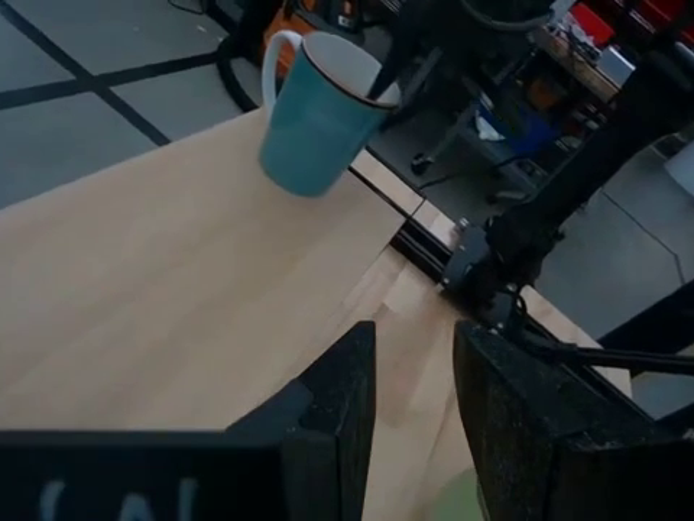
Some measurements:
is the pale teal-white mug down or up from the handle in the frame
=> Down
Is the handle to the right of the gripper?
=> No
Seen in this image, does the pale teal-white mug lie left or right of the gripper?
=> Left
